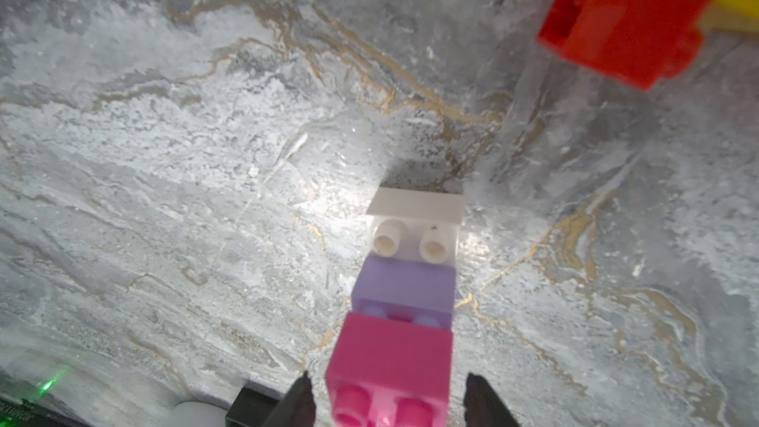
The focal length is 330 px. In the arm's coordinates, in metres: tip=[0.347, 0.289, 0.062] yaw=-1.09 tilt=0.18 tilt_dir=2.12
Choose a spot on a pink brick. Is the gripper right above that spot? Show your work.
Pink brick: pixel (394, 369)
Going straight down, the gripper lands at: (395, 396)
Error right in the image: about 0.001 m
Error up in the image: about 0.019 m
Image right, in the arm's axes = (cos(yaw), sin(yaw)) = (cos(-1.09), sin(-1.09)) = (0.462, -0.887)
Image up, in the arm's axes = (-sin(yaw), cos(yaw)) = (0.887, 0.462)
Move = error right * image right + error up * image up = 0.001 * (0.462, -0.887) + 0.019 * (0.887, 0.462) = (0.017, 0.008) m
Goal = tip + move = (0.347, 0.289) + (0.017, 0.008) = (0.364, 0.297) m
Length of the move = sqrt(0.017^2 + 0.008^2) = 0.019 m
Lined up (within 0.02 m)? 0.019 < 0.02, so yes
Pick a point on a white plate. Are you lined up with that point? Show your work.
White plate: pixel (415, 226)
Going straight down, the gripper lands at: (395, 396)
Error right in the image: about 0.000 m
Error up in the image: about 0.035 m
Image right, in the arm's axes = (cos(yaw), sin(yaw)) = (cos(-1.09), sin(-1.09)) = (0.462, -0.887)
Image up, in the arm's axes = (-sin(yaw), cos(yaw)) = (0.887, 0.462)
Move = error right * image right + error up * image up = 0.000 * (0.462, -0.887) + 0.035 * (0.887, 0.462) = (0.031, 0.016) m
Goal = tip + move = (0.347, 0.289) + (0.031, 0.016) = (0.378, 0.305) m
Length of the move = sqrt(0.031^2 + 0.016^2) = 0.035 m
Lined up (within 0.02 m)? 0.035 >= 0.02, so no
